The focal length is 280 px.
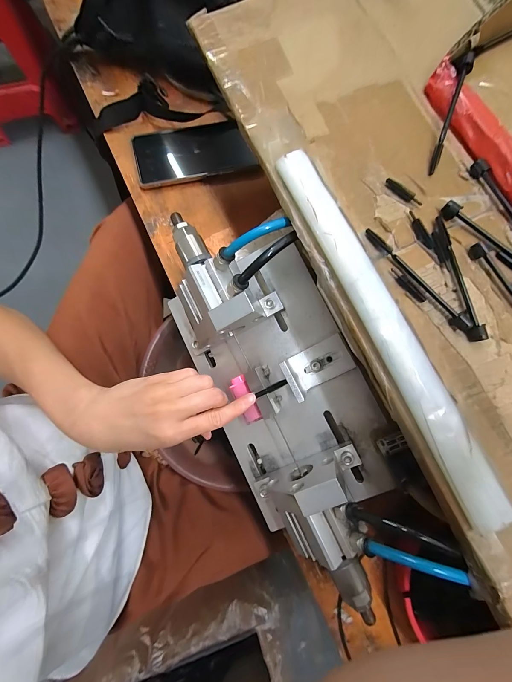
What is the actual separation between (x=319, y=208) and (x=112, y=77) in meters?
0.423

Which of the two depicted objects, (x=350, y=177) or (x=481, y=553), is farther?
(x=350, y=177)

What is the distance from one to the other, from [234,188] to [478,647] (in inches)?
18.01

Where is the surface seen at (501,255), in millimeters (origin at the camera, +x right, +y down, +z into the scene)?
(190, -67, 217)

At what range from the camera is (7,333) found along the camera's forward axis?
11.58 inches

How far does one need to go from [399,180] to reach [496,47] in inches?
5.85

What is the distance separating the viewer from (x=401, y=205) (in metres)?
0.226

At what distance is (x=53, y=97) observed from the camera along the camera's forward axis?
1122 millimetres

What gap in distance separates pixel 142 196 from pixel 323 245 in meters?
0.283

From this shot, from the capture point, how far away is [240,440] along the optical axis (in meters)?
0.305

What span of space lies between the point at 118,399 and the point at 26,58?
1.474 meters

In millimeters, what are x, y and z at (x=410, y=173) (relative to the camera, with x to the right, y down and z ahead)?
(127, -138, 231)

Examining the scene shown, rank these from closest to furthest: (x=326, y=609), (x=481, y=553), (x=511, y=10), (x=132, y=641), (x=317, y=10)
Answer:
(x=481, y=553)
(x=511, y=10)
(x=317, y=10)
(x=326, y=609)
(x=132, y=641)

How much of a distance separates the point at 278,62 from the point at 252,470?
1.275ft

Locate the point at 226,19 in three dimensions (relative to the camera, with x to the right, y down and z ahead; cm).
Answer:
(-2.7, -29.7, 25.9)

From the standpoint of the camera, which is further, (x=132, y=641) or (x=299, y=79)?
(x=132, y=641)

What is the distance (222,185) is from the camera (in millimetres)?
379

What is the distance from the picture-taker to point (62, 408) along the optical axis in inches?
9.71

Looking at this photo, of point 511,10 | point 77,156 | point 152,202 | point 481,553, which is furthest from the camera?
point 77,156

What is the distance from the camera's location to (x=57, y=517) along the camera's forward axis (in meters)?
0.278

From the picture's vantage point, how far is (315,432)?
11.34 inches

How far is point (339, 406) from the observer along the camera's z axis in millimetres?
285

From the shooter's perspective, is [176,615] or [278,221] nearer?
[278,221]
